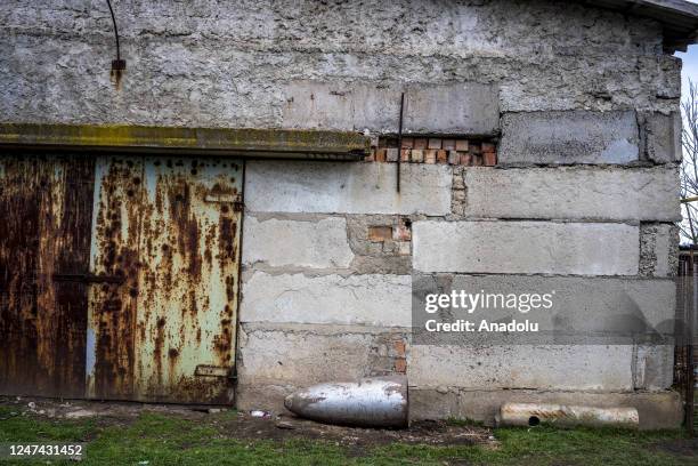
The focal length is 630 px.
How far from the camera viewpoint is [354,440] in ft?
15.0

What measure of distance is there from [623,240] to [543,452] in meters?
1.86

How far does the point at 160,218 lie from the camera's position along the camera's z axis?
5.21m

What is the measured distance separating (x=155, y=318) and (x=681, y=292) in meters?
4.32

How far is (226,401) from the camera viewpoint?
5.14 metres

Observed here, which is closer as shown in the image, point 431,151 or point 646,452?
point 646,452

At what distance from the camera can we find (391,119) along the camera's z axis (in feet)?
17.1

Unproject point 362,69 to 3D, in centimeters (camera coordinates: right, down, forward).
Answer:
(11, -135, 524)

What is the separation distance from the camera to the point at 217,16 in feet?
17.3

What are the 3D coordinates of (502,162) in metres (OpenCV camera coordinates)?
(1.26, -0.58, 5.21)

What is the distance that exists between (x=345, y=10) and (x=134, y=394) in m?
3.59

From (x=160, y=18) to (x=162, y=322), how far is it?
2.51 meters

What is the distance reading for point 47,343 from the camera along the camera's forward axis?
5203 millimetres

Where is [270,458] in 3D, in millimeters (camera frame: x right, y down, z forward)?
(-505, 1457, 4098)

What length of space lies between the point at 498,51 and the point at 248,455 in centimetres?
367

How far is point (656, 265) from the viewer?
5.16m

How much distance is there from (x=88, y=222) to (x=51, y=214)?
32 cm

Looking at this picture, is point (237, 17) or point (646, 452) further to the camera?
point (237, 17)

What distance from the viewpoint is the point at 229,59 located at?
5.24m

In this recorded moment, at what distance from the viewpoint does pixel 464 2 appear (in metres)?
5.25
